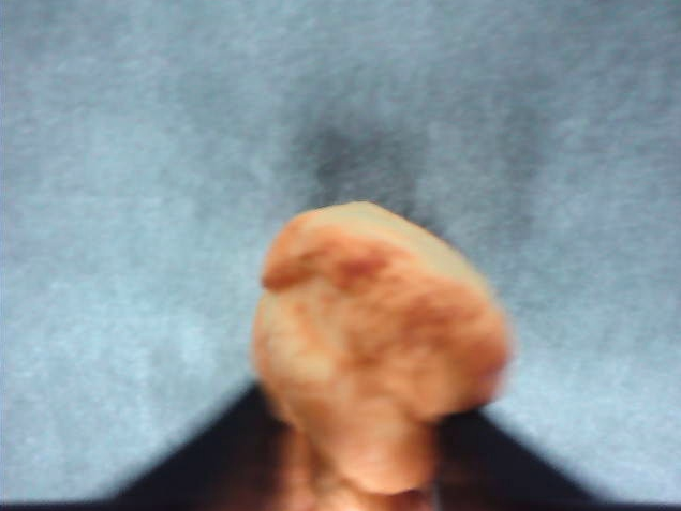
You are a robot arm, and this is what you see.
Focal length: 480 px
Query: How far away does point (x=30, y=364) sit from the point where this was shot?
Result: 15.7 centimetres.
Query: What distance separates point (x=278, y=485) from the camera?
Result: 9.1 centimetres.
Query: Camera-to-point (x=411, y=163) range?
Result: 11.6 centimetres.
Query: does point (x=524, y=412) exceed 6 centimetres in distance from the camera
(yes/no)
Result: Yes.
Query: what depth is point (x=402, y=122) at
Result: 11.3 centimetres.
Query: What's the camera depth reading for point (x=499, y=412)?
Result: 13.4 centimetres.
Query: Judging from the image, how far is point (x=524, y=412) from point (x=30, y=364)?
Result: 15.2 centimetres.
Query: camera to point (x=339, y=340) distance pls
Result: 8.9 centimetres.
